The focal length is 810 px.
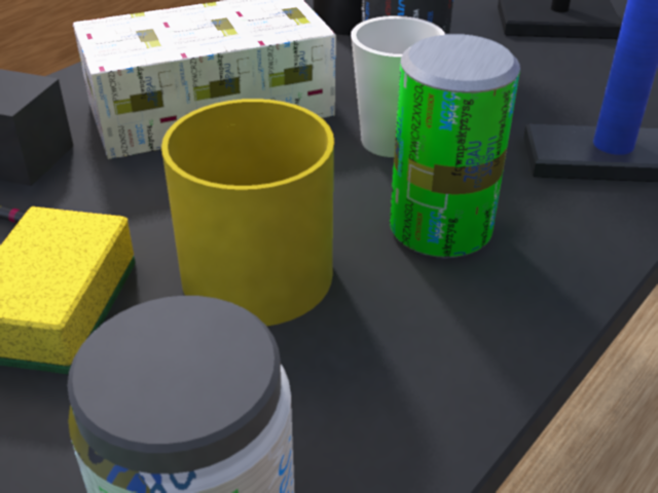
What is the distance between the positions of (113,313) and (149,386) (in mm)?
202

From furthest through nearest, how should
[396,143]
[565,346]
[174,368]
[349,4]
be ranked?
[349,4]
[396,143]
[565,346]
[174,368]

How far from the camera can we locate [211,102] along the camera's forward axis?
23.19 inches

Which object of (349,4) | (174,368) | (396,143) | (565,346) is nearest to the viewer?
(174,368)

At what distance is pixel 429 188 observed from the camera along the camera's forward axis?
1.531 ft

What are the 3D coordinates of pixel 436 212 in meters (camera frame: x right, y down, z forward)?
(0.063, -0.020, 0.475)

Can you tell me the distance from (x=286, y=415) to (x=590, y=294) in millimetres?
258

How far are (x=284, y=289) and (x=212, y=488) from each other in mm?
188

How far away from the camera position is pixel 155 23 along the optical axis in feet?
1.992

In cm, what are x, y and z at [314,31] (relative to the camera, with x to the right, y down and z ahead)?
(-1.1, -16.0, 59.7)

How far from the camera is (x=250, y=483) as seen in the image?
273mm

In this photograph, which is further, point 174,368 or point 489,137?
point 489,137

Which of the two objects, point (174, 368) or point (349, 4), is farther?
point (349, 4)

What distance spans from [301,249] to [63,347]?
0.132 meters

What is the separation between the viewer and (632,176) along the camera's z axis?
56.4 centimetres

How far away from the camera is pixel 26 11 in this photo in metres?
0.986

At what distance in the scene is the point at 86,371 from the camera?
0.274m

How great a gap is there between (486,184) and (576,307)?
0.088 meters

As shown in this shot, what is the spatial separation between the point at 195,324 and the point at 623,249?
321 millimetres

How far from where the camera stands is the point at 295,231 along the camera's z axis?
1.380 feet

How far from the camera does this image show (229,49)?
572mm

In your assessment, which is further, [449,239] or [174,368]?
[449,239]

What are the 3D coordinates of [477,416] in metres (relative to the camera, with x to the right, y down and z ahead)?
(0.075, 0.085, 0.405)
